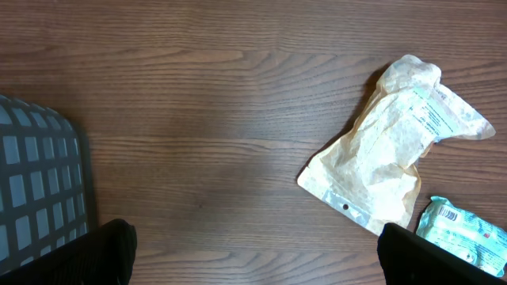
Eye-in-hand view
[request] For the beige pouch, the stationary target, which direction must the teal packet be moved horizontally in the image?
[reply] Left.
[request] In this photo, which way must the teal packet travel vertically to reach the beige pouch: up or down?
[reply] Up.
